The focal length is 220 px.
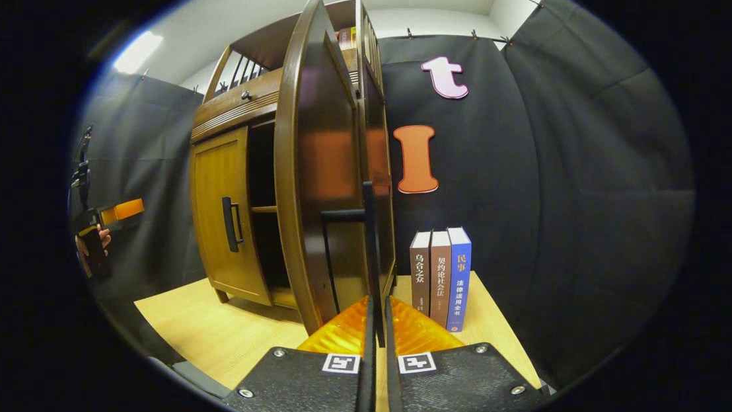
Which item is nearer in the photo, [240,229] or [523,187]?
[240,229]

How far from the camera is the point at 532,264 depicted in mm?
724

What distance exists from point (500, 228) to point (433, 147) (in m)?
0.489

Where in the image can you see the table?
(213, 333)

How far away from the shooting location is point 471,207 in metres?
0.799

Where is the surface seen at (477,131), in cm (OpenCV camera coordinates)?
(47.3, -35.4, 75.5)

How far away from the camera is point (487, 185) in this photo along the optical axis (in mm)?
771

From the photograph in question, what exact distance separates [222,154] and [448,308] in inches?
27.91

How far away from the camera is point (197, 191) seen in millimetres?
486

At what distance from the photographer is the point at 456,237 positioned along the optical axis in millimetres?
438

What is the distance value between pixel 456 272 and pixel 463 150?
0.613 m

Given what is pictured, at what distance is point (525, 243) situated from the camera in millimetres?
734

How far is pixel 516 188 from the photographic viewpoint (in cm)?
73.1

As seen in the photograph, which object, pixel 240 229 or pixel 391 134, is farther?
pixel 391 134

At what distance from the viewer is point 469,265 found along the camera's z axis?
0.378 meters

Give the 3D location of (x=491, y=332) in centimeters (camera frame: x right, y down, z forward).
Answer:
(29.1, 34.7, 34.8)

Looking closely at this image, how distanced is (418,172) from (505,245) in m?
0.538

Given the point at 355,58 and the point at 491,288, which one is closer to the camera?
the point at 355,58
